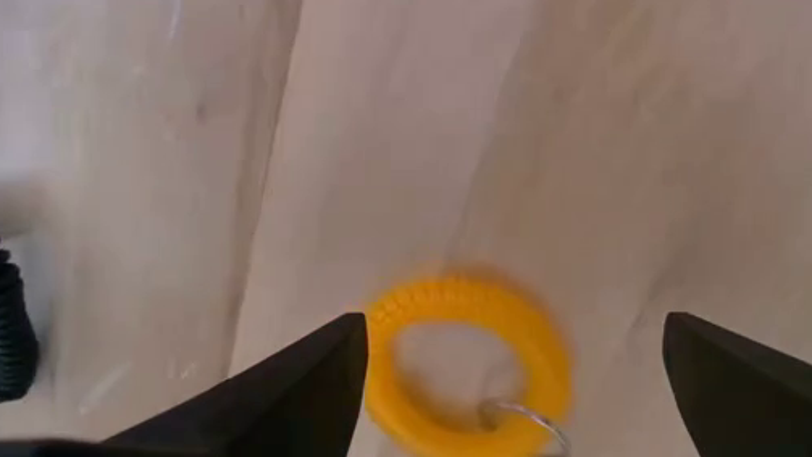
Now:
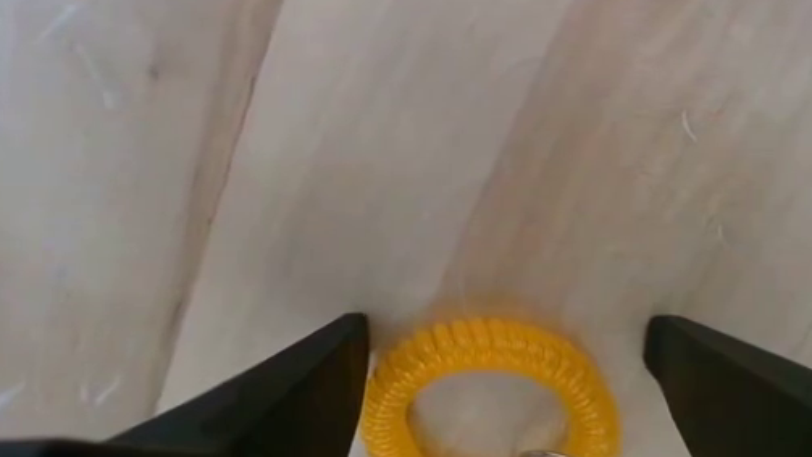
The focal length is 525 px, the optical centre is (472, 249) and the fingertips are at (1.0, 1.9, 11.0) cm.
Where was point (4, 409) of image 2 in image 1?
[112, 387]
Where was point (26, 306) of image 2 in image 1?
[127, 305]
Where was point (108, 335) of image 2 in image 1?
[187, 324]
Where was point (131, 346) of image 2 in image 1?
[204, 331]
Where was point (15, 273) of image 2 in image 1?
[117, 281]
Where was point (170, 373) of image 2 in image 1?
[234, 351]
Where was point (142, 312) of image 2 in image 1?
[210, 302]
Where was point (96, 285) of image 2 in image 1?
[173, 280]
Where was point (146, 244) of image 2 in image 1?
[209, 251]
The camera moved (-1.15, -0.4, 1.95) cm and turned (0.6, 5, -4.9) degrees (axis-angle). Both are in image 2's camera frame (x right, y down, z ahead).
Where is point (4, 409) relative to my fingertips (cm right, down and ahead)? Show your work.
Same point in image 1: (112, 387)
Lens distortion: small
Without the rotation = (112, 387) rotated by (-0.6, -5, 4.9) degrees = (27, 367)
Shift in y = 367 - 409 = -42 px
Pixels from centre = 367 - 249 = 118 px
Depth = (focal length * move down - pixels from centre * move ahead) / shift = (525 * (-0.4) - 118 * 1.95) / (-42) = (-210 - 230.1) / (-42) = -440.1 / (-42) = 10.5 cm
Right of the camera ~ -9.5 cm
Down from the camera ~ 3.3 cm
From the fingertips = (right, down, depth) - fingertips = (-9.5, 3.3, 10.5) - (1.0, 1.9, 11.0) = (-10.5, 1.4, -0.5) cm
Would the fingertips close on that exact spot? no
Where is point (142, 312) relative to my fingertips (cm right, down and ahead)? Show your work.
Same point in image 1: (210, 302)
Lens distortion: small
Without the rotation = (210, 302) rotated by (-0.6, -5, 4.9) degrees = (146, 285)
Shift in y = 285 - 312 = -27 px
Pixels from centre = 285 - 249 = 36 px
Depth = (focal length * move down - pixels from centre * move ahead) / shift = (525 * (-0.4) - 36 * 1.95) / (-27) = (-210 - 70.2) / (-27) = -280.2 / (-27) = 10.4 cm
Right of the camera = (x - centre x) * depth / focal length = (142 - 472) * 10.4 / 525 = -6.5 cm
Down from the camera = (y - centre y) * depth / focal length = (312 - 249) * 10.4 / 525 = 1.2 cm
From the fingertips = (right, down, depth) - fingertips = (-6.5, 1.2, 10.4) - (1.0, 1.9, 11.0) = (-7.5, -0.7, -0.6) cm
Would the fingertips close on that exact spot? no
